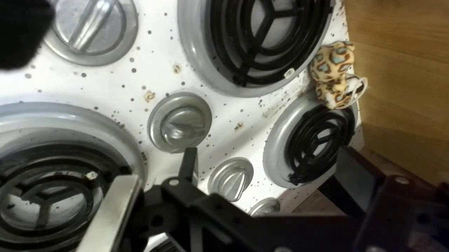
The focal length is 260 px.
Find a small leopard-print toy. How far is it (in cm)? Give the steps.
Pixel: (333, 73)
Edges: (325, 45), (349, 106)
Apparent size = √((349 - 325)² + (106 - 45)²) = 66 px
True size ≈ 6.0 cm
Distance from the camera = focal length × true size / apparent size = 260 × 6.0 / 66 = 23.6 cm
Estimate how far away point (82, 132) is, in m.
0.161
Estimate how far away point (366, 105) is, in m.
0.304
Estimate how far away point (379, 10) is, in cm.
20.3
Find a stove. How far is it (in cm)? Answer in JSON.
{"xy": [224, 115], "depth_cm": 22.1}
